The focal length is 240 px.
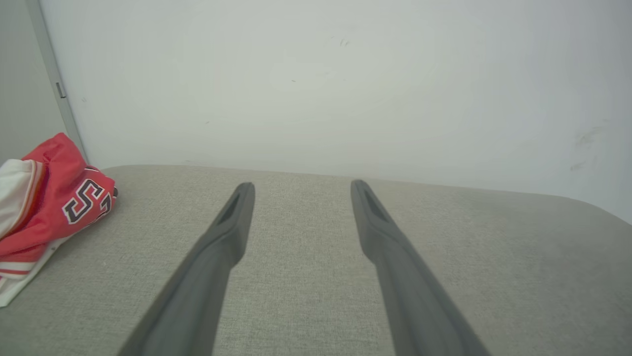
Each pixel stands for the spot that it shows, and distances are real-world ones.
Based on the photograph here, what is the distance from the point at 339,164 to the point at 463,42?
0.41 metres

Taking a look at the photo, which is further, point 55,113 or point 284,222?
point 55,113

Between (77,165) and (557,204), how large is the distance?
82.8 cm

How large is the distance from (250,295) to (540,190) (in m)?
0.89

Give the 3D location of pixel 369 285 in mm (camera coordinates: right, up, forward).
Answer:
(57, -114, 260)

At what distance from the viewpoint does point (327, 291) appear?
0.25 metres

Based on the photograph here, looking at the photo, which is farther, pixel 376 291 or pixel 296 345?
pixel 376 291

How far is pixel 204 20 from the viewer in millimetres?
502

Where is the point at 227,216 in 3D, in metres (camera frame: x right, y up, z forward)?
(-0.034, -0.015, 0.092)

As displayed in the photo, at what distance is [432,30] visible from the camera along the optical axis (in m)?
0.53

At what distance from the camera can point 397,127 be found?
0.62 meters

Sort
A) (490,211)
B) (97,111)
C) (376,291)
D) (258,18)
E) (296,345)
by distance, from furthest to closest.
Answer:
1. (97,111)
2. (258,18)
3. (490,211)
4. (376,291)
5. (296,345)

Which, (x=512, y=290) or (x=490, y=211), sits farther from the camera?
(x=490, y=211)

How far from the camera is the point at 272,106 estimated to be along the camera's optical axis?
0.59 metres

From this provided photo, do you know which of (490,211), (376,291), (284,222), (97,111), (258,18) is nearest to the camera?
(376,291)

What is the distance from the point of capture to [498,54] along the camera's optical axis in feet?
1.81

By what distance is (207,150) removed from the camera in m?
0.64

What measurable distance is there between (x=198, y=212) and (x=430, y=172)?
0.60 metres

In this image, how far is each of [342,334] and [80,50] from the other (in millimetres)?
765

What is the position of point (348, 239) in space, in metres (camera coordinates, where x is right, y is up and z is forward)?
(0.042, -0.080, 0.317)

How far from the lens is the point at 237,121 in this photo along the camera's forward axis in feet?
1.98

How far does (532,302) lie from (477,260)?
6.6cm

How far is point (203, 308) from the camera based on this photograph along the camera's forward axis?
0.218 ft
